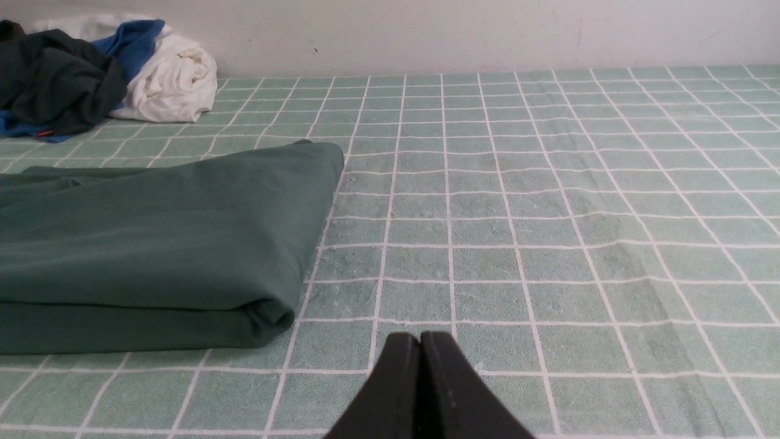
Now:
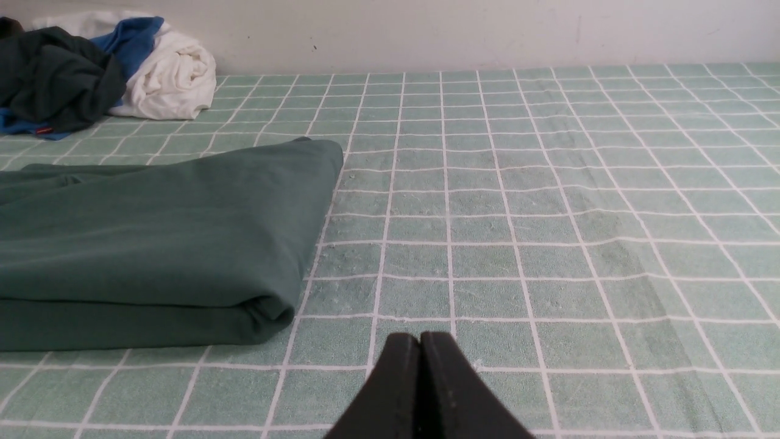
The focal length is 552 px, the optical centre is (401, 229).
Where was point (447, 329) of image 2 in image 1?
[448, 331]
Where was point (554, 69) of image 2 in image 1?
[555, 71]
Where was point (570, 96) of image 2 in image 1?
[571, 99]
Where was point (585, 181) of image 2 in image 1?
[587, 183]
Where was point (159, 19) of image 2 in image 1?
[161, 22]
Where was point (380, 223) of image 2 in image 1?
[381, 226]
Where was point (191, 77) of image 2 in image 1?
[192, 79]
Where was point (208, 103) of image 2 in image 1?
[209, 106]
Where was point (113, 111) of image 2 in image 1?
[114, 113]
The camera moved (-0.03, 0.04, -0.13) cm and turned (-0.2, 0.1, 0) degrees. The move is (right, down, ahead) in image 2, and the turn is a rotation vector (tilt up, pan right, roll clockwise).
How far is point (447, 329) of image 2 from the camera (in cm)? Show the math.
Same point in image 1: (448, 331)
Lens distortion: small
Without the rotation = (448, 331) rotated by (0.2, -0.1, 0) degrees = (447, 329)
Parallax in x = 447 - 447 = 0 px, too small to triangulate
Depth by eye: about 34.6 cm
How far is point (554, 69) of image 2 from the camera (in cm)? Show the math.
Same point in image 1: (555, 71)
Lens distortion: small
Without the rotation = (555, 71) rotated by (0.2, -0.1, 0) degrees = (554, 69)
Parallax in x = 554 - 554 = 0 px, too small to triangulate
Depth by eye: about 75.1 cm
